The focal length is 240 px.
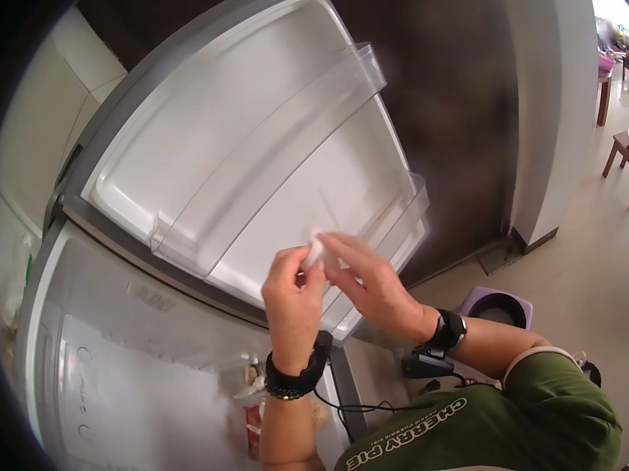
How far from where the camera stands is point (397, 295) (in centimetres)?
24.3

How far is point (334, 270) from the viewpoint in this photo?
27.1 centimetres

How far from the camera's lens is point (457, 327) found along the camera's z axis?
233 millimetres

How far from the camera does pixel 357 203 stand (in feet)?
1.62

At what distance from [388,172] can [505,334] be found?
375 millimetres

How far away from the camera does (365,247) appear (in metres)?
0.28

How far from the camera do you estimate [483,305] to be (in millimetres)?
691

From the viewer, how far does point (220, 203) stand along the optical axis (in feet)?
1.01

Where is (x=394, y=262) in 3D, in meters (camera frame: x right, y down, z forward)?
(0.235, 0.080, 0.682)

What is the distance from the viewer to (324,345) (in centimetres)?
28.7

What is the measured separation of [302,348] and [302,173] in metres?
0.27

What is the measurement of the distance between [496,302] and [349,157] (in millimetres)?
775

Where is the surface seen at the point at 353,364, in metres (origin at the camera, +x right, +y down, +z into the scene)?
(0.109, 0.399, 0.668)

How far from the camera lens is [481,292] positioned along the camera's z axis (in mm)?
700

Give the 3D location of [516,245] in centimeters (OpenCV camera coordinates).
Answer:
(111.6, 4.8, 100.7)

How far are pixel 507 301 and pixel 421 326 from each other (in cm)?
75.5
